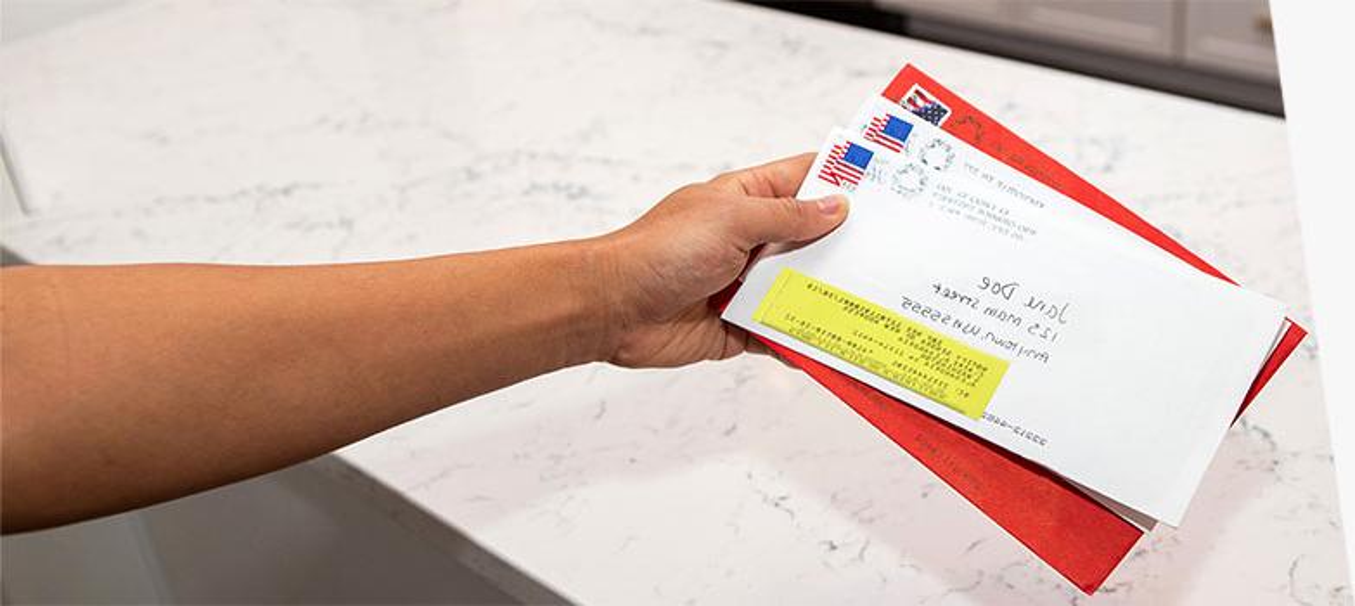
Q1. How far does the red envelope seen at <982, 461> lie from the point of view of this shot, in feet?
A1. 4 feet

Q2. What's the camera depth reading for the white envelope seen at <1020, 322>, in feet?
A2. 4 feet

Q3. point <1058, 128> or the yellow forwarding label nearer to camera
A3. the yellow forwarding label

